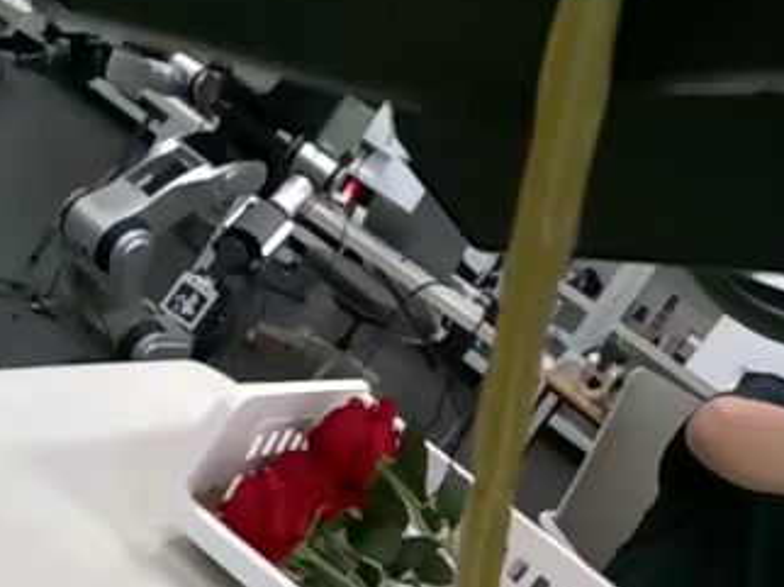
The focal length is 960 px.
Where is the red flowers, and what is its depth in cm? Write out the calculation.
Pixel: (317, 485)
Edges: (298, 449), (343, 512)
Size in pixels = sqrt((343 - 298)^2 + (512 - 449)^2) = 77 px
True size: about 6.6 cm
Depth = focal length * true size / size in pixels = 960 * 6.6 / 77 = 82.3 cm
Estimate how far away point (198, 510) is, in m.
0.681
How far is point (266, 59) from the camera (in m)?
0.087
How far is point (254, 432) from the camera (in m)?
0.745
